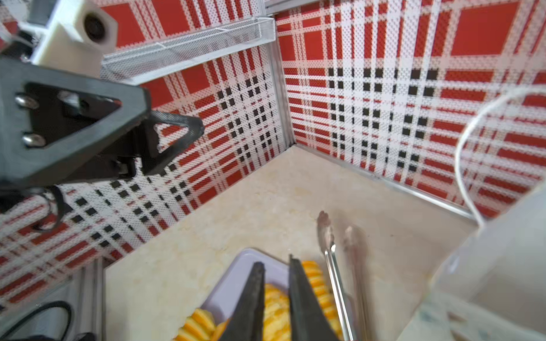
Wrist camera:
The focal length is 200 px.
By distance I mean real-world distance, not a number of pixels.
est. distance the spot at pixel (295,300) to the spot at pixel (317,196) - 52 centimetres.
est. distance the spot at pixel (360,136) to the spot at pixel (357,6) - 31 centimetres.
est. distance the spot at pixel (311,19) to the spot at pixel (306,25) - 2 centimetres.
